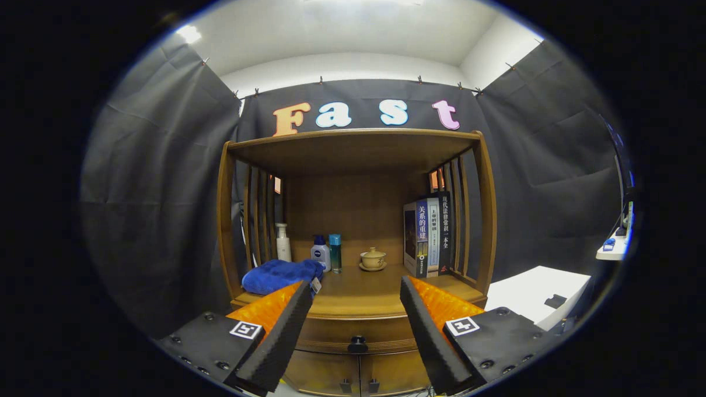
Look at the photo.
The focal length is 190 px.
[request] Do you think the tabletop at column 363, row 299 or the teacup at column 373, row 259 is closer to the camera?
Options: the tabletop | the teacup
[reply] the tabletop
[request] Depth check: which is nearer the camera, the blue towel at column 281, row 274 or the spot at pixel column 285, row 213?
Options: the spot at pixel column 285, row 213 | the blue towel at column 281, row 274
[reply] the blue towel at column 281, row 274
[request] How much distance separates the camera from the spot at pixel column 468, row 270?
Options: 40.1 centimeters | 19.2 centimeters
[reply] 40.1 centimeters
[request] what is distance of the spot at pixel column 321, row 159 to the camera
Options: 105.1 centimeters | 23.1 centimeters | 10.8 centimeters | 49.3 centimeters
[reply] 49.3 centimeters
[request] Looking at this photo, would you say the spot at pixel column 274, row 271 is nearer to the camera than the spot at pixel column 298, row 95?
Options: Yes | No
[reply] Yes
